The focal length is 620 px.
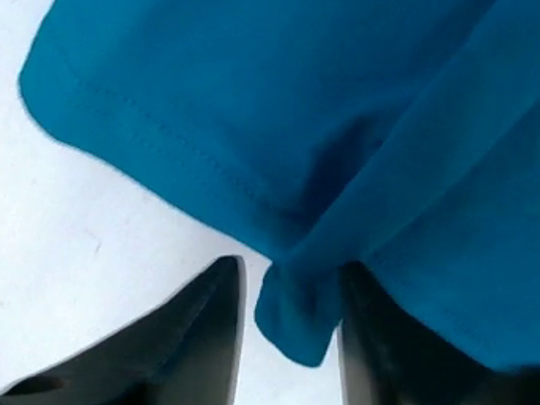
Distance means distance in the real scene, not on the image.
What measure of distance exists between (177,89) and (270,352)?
9.3cm

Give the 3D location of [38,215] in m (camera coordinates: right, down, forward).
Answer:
(-0.072, 0.004, 0.198)

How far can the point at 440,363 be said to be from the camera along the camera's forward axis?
81mm

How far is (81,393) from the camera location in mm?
71

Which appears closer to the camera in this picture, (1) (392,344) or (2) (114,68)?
(1) (392,344)

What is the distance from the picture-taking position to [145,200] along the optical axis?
0.18 metres

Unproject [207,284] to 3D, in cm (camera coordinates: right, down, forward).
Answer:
(-1.3, 1.7, 13.2)

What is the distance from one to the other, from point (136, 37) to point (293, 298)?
74 mm

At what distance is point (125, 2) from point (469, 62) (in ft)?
0.25

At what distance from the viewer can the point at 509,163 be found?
5.46 inches

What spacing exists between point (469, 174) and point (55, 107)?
10.4cm

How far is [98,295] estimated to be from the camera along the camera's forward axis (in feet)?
0.69

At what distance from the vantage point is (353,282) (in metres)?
0.14

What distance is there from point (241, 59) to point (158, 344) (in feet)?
0.24

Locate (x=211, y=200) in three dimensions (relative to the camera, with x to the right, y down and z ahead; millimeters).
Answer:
(-15, 0, 161)

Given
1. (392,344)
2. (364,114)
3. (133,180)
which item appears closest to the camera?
(392,344)

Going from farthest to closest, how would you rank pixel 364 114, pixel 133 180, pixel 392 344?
1. pixel 133 180
2. pixel 364 114
3. pixel 392 344

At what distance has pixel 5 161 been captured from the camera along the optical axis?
19.0 centimetres

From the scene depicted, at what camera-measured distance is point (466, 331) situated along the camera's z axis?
168mm

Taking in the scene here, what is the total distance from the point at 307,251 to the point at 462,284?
0.04 metres

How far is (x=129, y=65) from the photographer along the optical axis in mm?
150

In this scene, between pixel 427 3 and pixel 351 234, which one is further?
pixel 351 234
